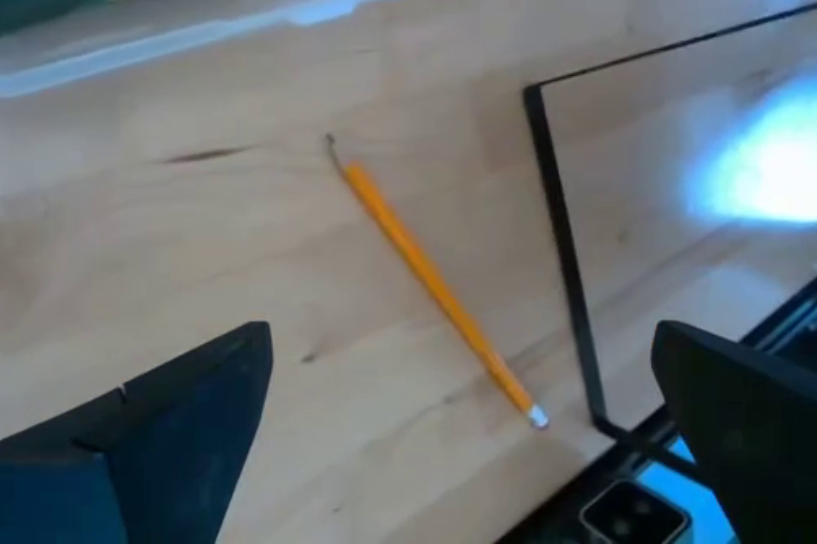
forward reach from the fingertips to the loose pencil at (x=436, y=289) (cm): 12.9
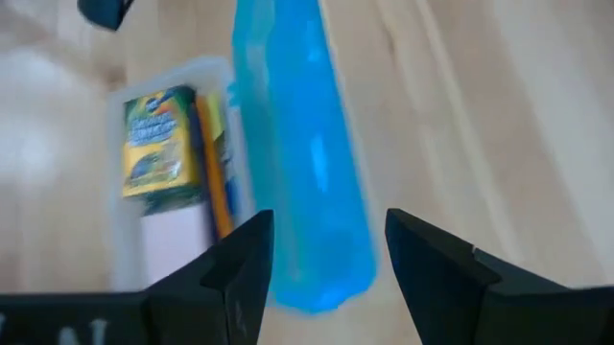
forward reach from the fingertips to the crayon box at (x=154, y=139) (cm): 18.0
